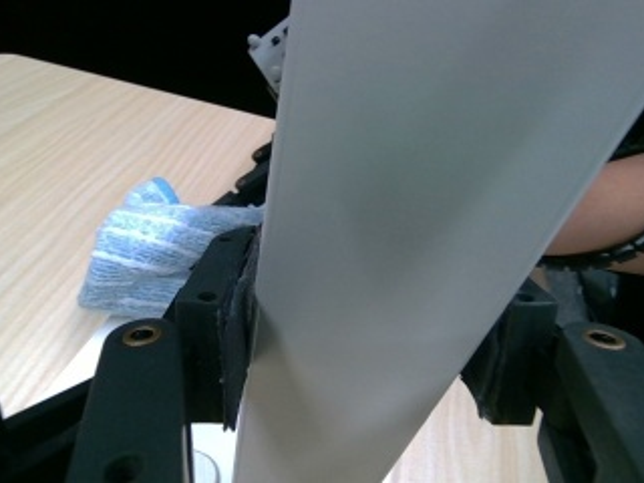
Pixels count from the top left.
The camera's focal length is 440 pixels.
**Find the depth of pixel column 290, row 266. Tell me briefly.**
Roughly 76 mm from the viewpoint.

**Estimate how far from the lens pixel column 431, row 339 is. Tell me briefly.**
About 81 mm.

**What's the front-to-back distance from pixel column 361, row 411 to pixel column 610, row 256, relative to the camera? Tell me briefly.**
Depth difference is 180 mm.

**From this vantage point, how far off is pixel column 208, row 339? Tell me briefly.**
Around 74 mm.

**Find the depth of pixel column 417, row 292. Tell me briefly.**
It's about 75 mm away.

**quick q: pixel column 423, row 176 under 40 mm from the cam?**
No.

